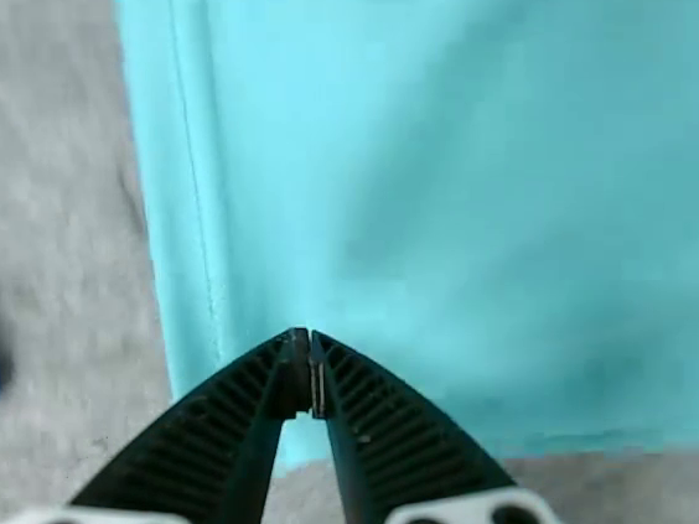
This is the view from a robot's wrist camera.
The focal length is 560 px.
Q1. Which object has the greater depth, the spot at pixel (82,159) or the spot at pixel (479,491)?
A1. spot at pixel (82,159)

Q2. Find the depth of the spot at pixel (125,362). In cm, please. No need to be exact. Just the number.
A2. 16

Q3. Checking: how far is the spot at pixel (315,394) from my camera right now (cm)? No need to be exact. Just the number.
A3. 12

